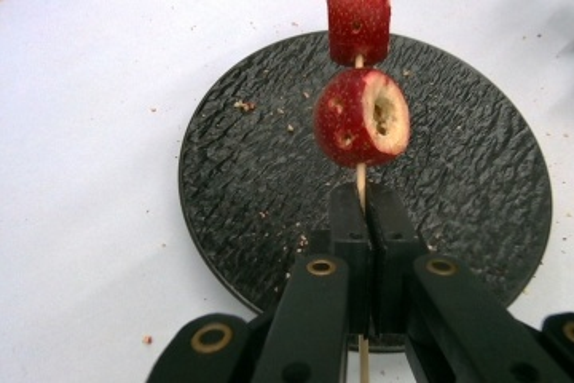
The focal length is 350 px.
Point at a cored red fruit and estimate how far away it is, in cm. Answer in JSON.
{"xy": [361, 114], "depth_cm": 8.8}
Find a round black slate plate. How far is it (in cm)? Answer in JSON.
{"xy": [467, 176], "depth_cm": 20.7}
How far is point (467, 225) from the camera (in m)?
0.191
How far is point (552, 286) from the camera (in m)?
0.191
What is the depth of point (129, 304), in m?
0.172
